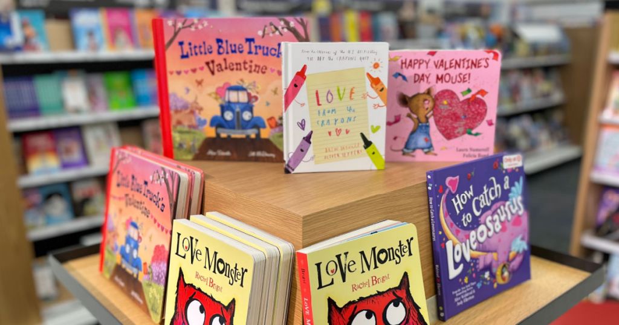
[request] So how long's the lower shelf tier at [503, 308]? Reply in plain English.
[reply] It's 79.0 centimeters long.
